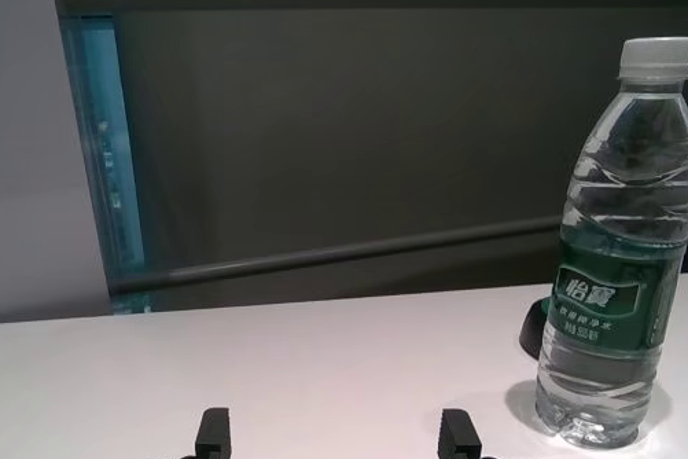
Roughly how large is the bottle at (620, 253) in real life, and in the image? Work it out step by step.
Actual span ~ 23.1 cm
Edge pixels: (582, 445), (664, 37)
Apparent span = sqrt((664 - 582)**2 + (445 - 37)**2) = 416 px
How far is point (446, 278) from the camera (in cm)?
113.0
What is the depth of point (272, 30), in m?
0.860
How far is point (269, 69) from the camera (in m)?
0.881
